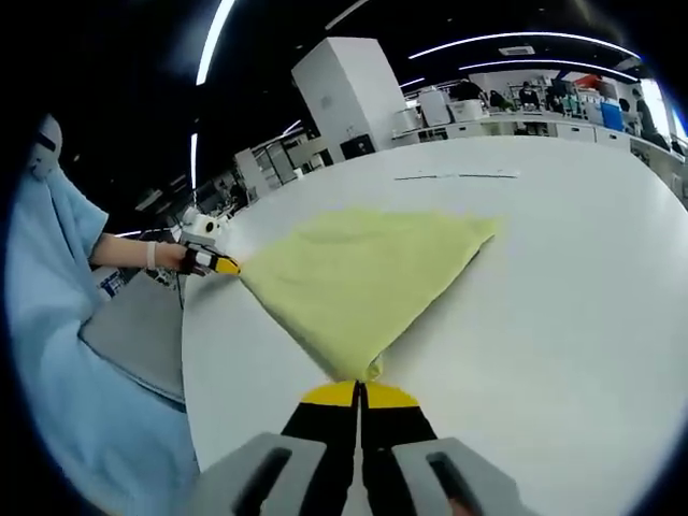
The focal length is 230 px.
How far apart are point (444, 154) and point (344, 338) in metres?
0.68

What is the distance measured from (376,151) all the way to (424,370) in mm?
2854

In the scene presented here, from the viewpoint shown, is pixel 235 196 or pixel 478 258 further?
pixel 235 196

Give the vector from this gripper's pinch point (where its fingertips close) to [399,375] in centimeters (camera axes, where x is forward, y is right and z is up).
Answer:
(0.5, 1.6, -0.8)

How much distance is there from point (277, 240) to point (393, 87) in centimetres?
331.5

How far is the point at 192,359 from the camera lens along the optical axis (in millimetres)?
230

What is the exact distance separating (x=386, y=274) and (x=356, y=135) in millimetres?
2952

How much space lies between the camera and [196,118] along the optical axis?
2.39 m

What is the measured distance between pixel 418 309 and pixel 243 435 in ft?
0.55

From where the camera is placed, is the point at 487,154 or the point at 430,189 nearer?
the point at 430,189

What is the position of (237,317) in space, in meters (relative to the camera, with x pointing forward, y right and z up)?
(0.269, -0.159, -0.056)

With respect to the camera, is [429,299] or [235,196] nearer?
[429,299]

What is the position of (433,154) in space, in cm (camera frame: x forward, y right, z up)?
(64.6, 25.7, 40.4)

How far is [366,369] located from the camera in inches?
5.39

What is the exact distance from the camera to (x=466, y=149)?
22.61 inches

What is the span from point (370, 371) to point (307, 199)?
0.69m

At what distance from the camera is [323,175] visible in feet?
3.67

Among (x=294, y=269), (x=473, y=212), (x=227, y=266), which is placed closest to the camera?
(x=473, y=212)

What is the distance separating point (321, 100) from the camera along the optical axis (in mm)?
2433

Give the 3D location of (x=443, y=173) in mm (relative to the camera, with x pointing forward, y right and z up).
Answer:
(435, 190, 223)

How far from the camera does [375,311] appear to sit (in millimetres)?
171

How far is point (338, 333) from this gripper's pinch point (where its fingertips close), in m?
0.05

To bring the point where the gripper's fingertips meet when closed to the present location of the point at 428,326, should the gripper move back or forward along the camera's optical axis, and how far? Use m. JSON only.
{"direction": "forward", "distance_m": 0.027}

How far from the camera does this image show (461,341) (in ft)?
0.44

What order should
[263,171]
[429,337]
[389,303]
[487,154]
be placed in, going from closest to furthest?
[429,337]
[389,303]
[487,154]
[263,171]

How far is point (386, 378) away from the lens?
13.4cm

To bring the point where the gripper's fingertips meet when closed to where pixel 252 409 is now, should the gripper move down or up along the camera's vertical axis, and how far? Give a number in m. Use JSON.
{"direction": "down", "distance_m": 0.052}
